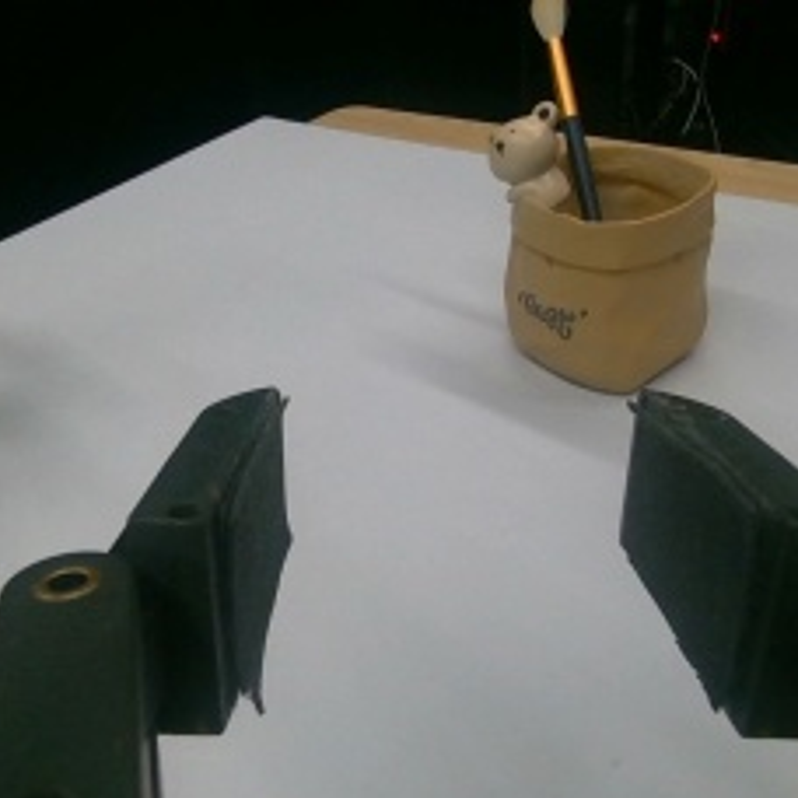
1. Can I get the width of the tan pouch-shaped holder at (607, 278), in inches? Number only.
3.0
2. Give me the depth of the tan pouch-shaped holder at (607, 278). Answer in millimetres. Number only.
278
